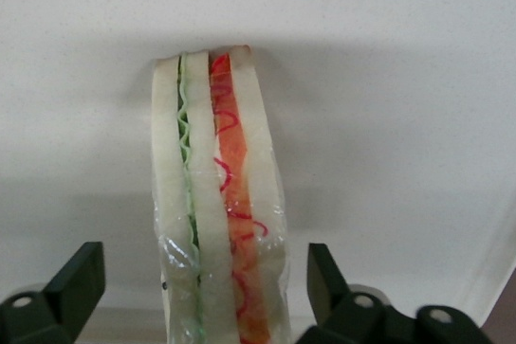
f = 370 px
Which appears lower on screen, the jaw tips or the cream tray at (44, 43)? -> The jaw tips.
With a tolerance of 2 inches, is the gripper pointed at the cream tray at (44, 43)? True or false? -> False.
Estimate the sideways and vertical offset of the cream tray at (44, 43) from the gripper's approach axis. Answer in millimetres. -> 77 millimetres left, then 92 millimetres up.
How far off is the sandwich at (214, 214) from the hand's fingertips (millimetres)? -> 39 millimetres.
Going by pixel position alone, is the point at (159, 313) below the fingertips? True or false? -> True.
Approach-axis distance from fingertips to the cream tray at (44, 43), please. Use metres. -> 0.022 metres.
